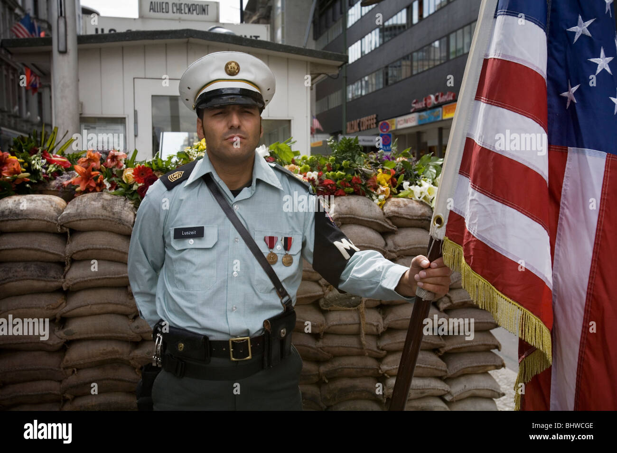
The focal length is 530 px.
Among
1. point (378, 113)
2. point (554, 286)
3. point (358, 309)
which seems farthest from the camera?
point (378, 113)

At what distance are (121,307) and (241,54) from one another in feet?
6.82

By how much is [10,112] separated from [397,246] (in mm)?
32510

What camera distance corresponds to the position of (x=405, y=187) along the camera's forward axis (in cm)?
407

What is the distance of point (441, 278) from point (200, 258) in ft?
3.26

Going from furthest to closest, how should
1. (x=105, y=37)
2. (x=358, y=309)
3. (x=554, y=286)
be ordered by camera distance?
(x=105, y=37) → (x=358, y=309) → (x=554, y=286)

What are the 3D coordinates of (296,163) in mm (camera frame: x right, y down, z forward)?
(-96, -501, 4207)

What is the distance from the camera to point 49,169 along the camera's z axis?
390cm

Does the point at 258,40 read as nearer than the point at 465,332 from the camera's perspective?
No

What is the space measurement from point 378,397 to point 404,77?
30306 millimetres

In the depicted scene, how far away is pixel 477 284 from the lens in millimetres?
2033

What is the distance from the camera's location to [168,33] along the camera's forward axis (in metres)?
6.85

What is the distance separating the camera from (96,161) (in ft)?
12.6

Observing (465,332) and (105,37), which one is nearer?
(465,332)

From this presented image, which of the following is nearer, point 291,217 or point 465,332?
point 291,217

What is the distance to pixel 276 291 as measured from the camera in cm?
227

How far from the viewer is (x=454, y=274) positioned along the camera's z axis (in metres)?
3.67

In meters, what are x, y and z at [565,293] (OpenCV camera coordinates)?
(1.01, 0.26, 2.06)

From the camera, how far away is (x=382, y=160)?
427 cm

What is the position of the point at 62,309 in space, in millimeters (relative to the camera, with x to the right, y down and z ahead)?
(-1659, 561, 3557)

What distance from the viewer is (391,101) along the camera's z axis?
34.0 m

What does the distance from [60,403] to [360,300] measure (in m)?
2.15

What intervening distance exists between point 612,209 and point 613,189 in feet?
0.25
